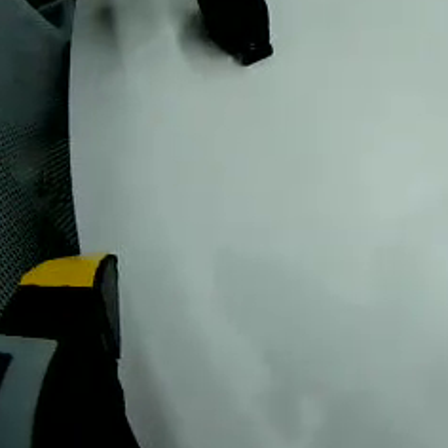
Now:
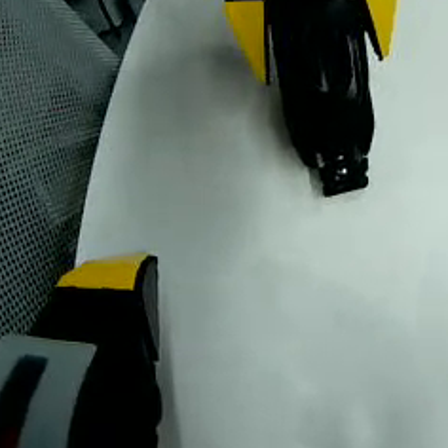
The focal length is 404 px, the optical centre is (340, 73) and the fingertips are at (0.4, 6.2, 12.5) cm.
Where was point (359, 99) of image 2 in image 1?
out of view
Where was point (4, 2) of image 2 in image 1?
out of view
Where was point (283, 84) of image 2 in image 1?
out of view
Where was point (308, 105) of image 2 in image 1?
out of view
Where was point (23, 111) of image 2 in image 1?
out of view
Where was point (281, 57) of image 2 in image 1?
out of view
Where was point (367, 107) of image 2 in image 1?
[261, 1]
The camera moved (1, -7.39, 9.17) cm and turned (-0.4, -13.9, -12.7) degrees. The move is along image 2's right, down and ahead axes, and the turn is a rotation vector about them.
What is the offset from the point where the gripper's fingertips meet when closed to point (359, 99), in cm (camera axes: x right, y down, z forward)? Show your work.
Same point in image 1: out of view, so can't triangulate
Depth ≈ 19.0 cm
Right of the camera = (x - centre x) × depth / focal length = (359 - 340) × 19.0 / 404 = 0.9 cm
Down from the camera = (y - centre y) × depth / focal length = (99 - 73) × 19.0 / 404 = 1.2 cm
From the fingertips = (right, down, depth) - fingertips = (0.9, 1.2, 19.0) - (0.4, 6.2, 12.5) = (0.5, -5.0, 6.5) cm
Between the fingers? no
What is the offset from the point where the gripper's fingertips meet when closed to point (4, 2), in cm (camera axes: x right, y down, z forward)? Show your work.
Same point in image 1: out of view, so can't triangulate
Depth ≈ 19.4 cm
Right of the camera ≈ -22.0 cm
Down from the camera ≈ -4.6 cm
From the fingertips = (right, down, depth) - fingertips = (-22.0, -4.6, 19.4) - (0.4, 6.2, 12.5) = (-22.4, -10.8, 6.9) cm
Between the fingers? no
